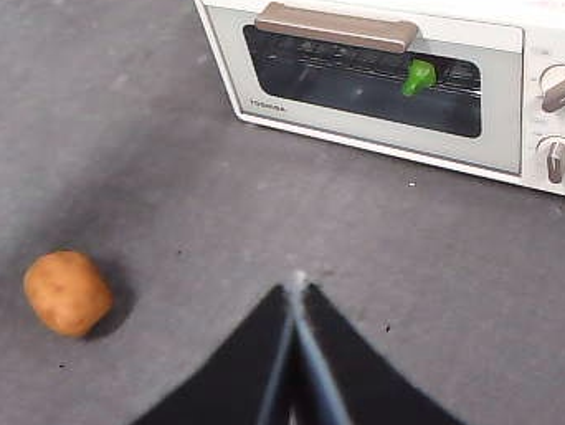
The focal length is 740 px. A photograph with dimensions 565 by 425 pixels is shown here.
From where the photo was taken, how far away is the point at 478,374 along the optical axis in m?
0.576

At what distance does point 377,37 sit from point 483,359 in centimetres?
26.2

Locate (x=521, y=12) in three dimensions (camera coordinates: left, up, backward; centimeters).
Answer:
(-17.0, 14.3, -52.0)

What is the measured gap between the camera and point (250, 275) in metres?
0.674

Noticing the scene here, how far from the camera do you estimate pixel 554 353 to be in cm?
57.5

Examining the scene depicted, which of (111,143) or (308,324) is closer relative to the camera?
(308,324)

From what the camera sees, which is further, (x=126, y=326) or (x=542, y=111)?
(x=126, y=326)

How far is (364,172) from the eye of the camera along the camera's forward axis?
0.725 m

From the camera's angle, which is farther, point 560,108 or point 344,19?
point 344,19

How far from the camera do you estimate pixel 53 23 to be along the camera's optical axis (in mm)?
994

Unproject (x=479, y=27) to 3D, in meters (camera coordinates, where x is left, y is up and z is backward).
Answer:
(-0.145, 0.136, -0.534)

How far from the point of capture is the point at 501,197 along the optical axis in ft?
2.214

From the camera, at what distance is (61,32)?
0.979 meters

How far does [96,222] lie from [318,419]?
678 millimetres

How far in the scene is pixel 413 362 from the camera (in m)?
0.592

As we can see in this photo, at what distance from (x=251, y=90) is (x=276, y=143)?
70 millimetres

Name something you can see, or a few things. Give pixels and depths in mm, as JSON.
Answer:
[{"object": "oven", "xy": [435, 10], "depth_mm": 544}]

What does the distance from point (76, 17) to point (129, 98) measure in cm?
20.8
